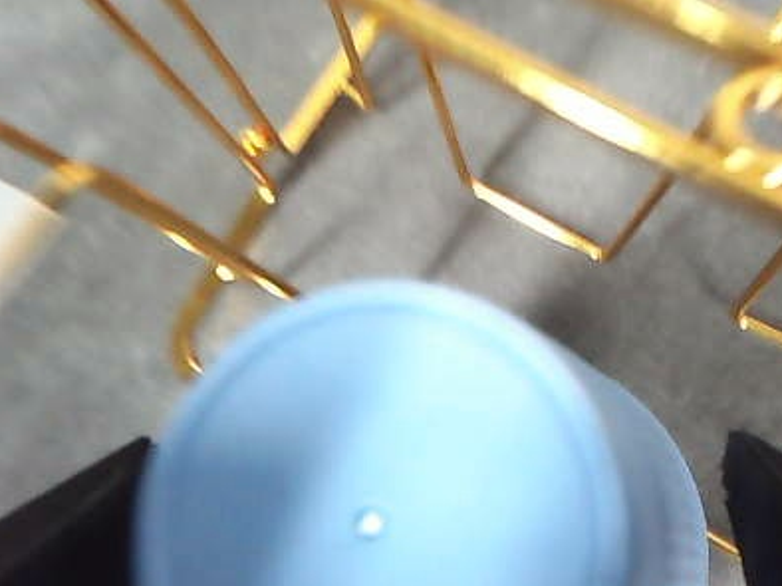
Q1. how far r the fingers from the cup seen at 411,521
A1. roughly 2.8 cm

